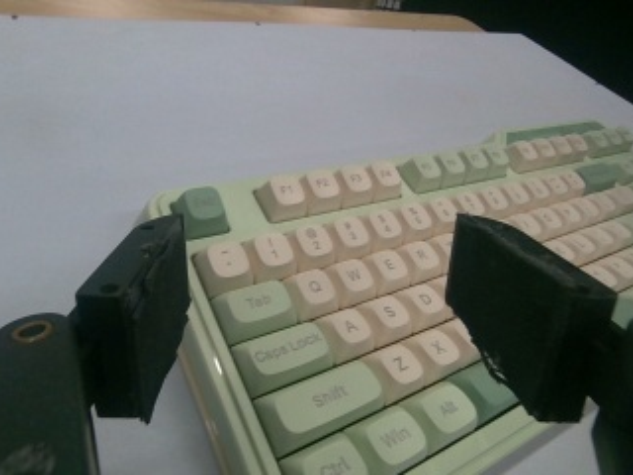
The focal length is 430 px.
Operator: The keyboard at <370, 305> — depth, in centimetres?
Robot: 16.3 centimetres
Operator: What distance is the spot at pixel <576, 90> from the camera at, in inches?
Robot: 19.9 inches
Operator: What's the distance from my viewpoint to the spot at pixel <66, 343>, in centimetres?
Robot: 6.1 centimetres
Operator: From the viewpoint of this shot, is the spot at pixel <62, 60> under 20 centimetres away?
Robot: no
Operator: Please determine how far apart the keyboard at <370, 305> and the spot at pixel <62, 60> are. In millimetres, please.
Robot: 259 millimetres
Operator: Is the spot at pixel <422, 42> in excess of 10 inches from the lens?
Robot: yes
